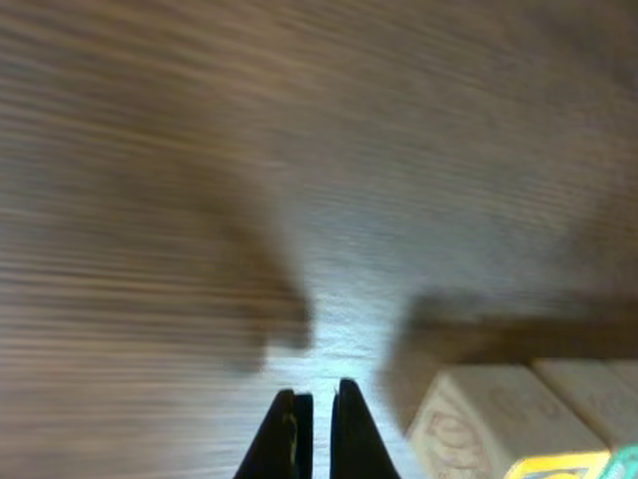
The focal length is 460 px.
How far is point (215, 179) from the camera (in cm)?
8.0
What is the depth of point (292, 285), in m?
0.095
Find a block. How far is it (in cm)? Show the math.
Location: (492, 421)
Edge pixels: (408, 434), (592, 434)
Size in pixels = 592 − 408 = 184 px
Real size ≈ 4.5 cm
Distance from the camera = focal length × real size ÷ size in pixels = 460 × 4.5 ÷ 184 = 11.2 cm
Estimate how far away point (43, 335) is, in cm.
8.4
